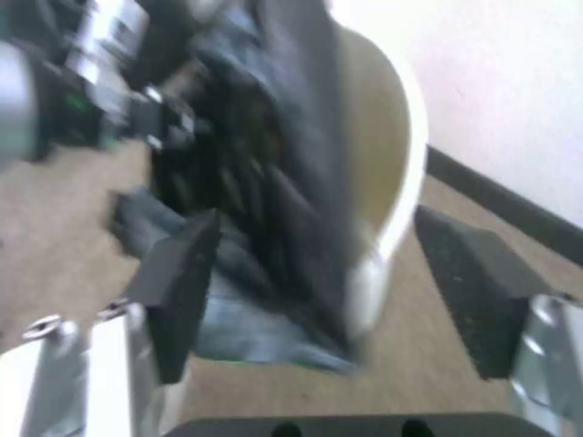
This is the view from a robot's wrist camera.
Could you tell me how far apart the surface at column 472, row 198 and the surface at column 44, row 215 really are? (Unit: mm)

1108 mm

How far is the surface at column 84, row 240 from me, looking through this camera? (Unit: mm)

761 mm

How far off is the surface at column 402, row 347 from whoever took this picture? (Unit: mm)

528 mm

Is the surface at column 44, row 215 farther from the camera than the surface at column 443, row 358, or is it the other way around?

The surface at column 44, row 215

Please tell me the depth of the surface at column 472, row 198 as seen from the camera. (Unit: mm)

625 mm

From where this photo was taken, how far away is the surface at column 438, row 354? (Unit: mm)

511 mm

